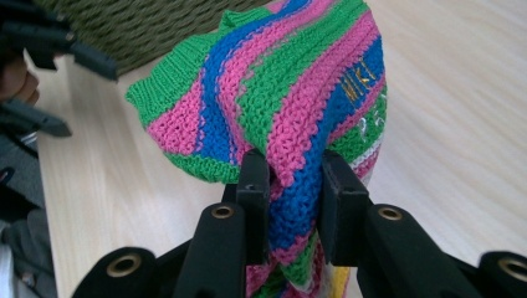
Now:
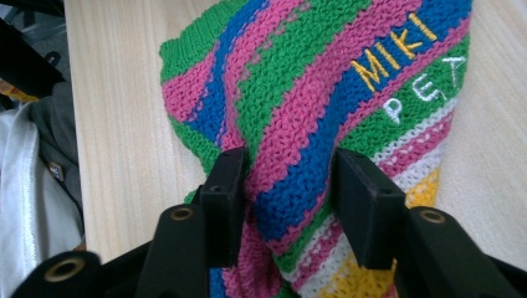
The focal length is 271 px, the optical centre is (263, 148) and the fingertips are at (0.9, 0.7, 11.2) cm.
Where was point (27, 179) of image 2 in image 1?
[7, 290]
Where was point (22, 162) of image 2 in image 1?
[2, 277]
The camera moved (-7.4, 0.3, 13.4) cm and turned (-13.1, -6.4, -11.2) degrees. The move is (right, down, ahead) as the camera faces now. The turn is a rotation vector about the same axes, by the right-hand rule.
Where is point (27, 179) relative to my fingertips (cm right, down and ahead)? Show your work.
In image 1: (7, 290)
Lens distortion: small
Corrected for the turn = (7, 290) rotated by (13.1, 6.4, 11.2) degrees = (59, 169)
Disparity in x = 59 - 27 = 32 px
Pixels from centre = 59 - 263 = -204 px
Depth = (focal length × move right - pixels from centre × move ahead) / disparity = (271 × (-7.4) - (-204) × 13.4) / 32 = (-2005.4 - (-2733.6)) / 32 = 728.2 / 32 = 22.8 cm
Right of the camera = (x - centre x) × depth / focal length = (27 - 263) × 22.8 / 271 = -19.9 cm
Down from the camera = (y - centre y) × depth / focal length = (179 - 148) × 22.8 / 271 = 2.6 cm
From the fingertips = (right, down, depth) - fingertips = (-19.9, 2.6, 22.8) - (0.9, 0.7, 11.2) = (-20.8, 1.9, 11.6) cm
Between the fingers? no
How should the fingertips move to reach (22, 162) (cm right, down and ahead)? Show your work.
In image 1: (2, 277)
Lens distortion: small
Corrected for the turn = (2, 277) rotated by (13.1, 6.4, 11.2) degrees = (55, 158)
Disparity in x = 55 - 22 = 33 px
Pixels from centre = 55 - 263 = -208 px
Depth = (focal length × move right - pixels from centre × move ahead) / disparity = (271 × (-7.4) - (-208) × 13.4) / 33 = (-2005.4 - (-2787.2)) / 33 = 781.8 / 33 = 23.7 cm
Right of the camera = (x - centre x) × depth / focal length = (22 - 263) × 23.7 / 271 = -21.1 cm
Down from the camera = (y - centre y) × depth / focal length = (162 - 148) × 23.7 / 271 = 1.2 cm
From the fingertips = (right, down, depth) - fingertips = (-21.1, 1.2, 23.7) - (0.9, 0.7, 11.2) = (-22.0, 0.5, 12.5) cm
Between the fingers? no
